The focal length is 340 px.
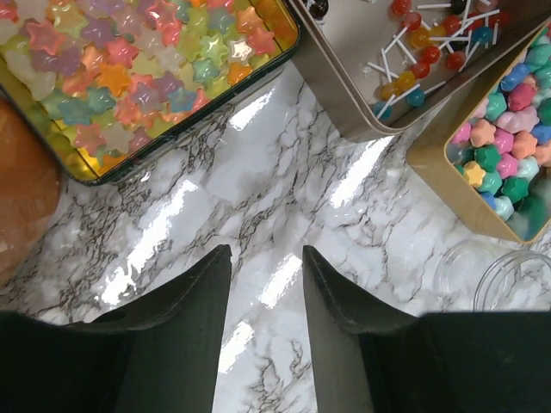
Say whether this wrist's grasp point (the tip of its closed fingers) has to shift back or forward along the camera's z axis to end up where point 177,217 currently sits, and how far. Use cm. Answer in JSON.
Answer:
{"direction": "forward", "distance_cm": 11.4}

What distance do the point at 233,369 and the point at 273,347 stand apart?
0.038 metres

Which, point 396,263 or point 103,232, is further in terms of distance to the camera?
point 396,263

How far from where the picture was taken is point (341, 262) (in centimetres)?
29.2

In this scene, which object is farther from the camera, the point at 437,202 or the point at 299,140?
the point at 437,202

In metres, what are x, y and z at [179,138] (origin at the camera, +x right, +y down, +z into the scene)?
(-0.072, -0.053, 0.247)

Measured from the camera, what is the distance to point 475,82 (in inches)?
11.00

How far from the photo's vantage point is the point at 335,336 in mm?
62

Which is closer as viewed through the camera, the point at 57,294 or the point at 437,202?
the point at 57,294

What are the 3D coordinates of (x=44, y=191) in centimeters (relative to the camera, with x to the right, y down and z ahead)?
(-14.7, -1.2, 21.0)

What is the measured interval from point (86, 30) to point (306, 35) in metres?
0.150

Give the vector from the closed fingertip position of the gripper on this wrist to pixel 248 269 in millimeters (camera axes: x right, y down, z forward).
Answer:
(-18, 30, 128)

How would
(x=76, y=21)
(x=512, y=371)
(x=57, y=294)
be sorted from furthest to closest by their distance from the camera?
(x=57, y=294) → (x=76, y=21) → (x=512, y=371)

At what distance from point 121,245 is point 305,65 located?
19.5 cm

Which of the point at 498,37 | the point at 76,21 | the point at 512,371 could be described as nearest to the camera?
the point at 512,371

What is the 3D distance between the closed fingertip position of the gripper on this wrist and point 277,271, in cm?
13.7

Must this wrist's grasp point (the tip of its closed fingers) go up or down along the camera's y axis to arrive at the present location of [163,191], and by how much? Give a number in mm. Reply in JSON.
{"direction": "up", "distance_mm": 33}

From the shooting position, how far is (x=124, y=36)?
23.3 centimetres

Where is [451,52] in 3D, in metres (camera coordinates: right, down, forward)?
(0.148, -0.135, 0.284)

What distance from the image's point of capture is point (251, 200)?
27.3cm

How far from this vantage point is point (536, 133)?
300mm

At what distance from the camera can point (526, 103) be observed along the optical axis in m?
0.295

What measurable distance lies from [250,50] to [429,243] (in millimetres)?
226

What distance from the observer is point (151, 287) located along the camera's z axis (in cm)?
26.4

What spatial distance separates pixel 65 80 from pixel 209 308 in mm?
212

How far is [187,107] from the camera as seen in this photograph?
9.67 inches
